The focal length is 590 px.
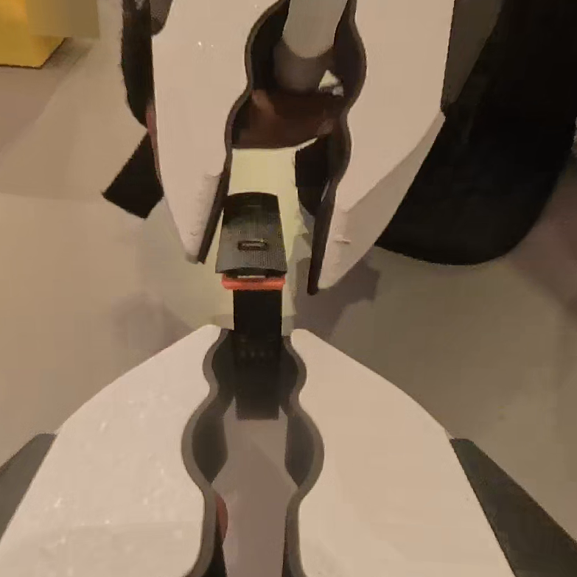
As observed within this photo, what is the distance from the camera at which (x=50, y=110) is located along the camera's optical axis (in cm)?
40.6

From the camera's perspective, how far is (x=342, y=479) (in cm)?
8.3

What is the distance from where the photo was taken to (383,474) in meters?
0.085

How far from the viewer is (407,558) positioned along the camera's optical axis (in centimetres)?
7.1

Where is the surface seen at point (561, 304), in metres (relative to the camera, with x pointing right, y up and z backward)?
(0.127, -0.011, -0.287)

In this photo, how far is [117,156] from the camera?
0.369m

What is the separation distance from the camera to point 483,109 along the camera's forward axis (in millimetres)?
366

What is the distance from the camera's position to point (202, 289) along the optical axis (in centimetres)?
28.6

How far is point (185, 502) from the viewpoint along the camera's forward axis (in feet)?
0.253

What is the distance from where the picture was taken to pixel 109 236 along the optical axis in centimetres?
31.3
